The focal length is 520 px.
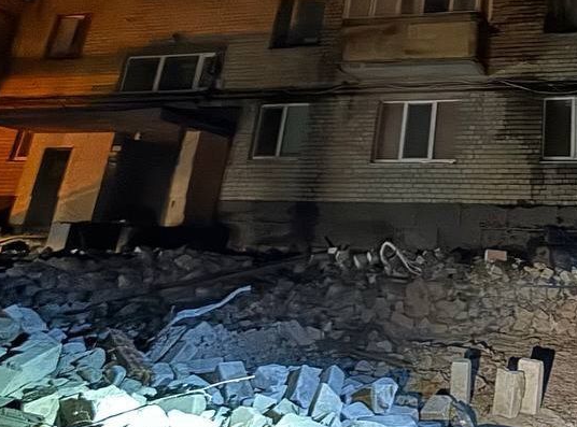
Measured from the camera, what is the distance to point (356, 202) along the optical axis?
11.4m

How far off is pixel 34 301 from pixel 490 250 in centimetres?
736

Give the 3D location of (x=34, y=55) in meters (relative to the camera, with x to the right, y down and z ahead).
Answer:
(-7.22, -4.69, 16.64)

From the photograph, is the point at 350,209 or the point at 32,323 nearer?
the point at 32,323

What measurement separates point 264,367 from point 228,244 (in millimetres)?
7860

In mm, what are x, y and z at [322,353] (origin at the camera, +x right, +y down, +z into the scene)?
(408, 1517, 5771)

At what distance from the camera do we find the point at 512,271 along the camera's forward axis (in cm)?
750

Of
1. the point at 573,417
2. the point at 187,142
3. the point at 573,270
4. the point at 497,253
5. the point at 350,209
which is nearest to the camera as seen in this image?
the point at 573,417

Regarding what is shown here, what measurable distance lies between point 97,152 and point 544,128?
37.9 feet

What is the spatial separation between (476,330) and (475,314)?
41 centimetres

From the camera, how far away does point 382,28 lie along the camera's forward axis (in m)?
10.8

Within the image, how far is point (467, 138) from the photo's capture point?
34.4 feet

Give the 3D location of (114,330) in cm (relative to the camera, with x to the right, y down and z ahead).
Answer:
(-170, 118, 579)

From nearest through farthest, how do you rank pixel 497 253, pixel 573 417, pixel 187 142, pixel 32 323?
pixel 573 417 < pixel 32 323 < pixel 497 253 < pixel 187 142

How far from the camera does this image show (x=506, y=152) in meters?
10.00

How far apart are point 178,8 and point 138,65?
192 centimetres

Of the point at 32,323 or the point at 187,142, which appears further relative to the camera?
the point at 187,142

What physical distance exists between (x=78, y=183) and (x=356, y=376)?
475 inches

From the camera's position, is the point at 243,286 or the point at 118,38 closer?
the point at 243,286

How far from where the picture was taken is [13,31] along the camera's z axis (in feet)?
56.3

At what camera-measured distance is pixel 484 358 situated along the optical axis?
5.22 metres

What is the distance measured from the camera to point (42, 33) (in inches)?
659

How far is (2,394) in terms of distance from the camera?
4.59m
